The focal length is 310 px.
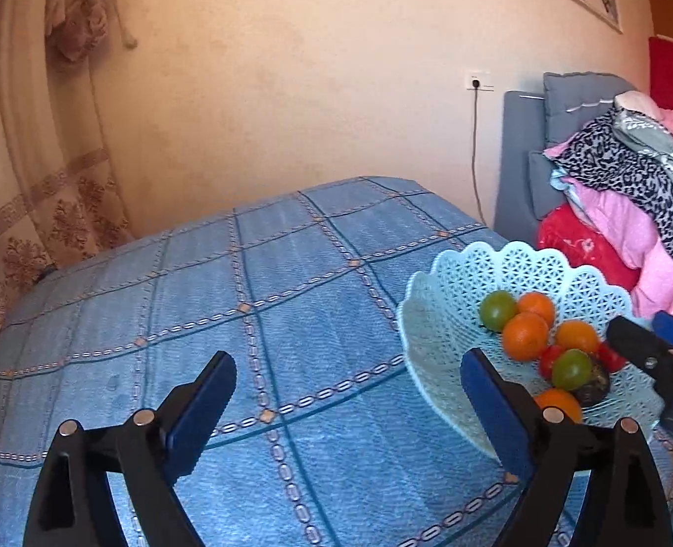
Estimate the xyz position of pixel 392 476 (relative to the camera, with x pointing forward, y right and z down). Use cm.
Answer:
(16.0, 3.4, 13.0)

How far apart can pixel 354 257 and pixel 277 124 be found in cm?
84.8

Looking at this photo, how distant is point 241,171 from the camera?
1.03 meters

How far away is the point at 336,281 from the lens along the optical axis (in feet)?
1.04

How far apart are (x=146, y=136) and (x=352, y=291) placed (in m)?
1.01

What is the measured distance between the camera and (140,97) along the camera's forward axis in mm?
754

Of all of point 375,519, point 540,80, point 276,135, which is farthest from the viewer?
point 540,80

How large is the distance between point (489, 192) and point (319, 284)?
1.43 meters

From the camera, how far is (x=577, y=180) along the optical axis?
0.95 m

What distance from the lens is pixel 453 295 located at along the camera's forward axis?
24.0 centimetres

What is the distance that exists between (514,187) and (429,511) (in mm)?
1525

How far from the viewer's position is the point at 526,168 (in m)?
1.18

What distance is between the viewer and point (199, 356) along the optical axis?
257mm

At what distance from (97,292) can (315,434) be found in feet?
1.24

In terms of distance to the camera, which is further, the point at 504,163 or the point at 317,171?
the point at 504,163

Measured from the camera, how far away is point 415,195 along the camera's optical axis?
45.9 cm

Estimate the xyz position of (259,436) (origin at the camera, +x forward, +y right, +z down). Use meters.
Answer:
(0.193, -0.057, 0.118)

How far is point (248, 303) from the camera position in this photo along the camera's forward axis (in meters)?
0.31

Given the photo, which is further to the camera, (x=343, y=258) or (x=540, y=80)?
(x=540, y=80)

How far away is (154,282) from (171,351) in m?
0.14

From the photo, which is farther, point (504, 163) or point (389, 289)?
point (504, 163)

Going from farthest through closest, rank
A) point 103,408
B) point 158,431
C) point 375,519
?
point 103,408 > point 375,519 > point 158,431

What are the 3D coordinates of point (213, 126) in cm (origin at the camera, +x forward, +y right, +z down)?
(90.9, -43.5, -50.9)
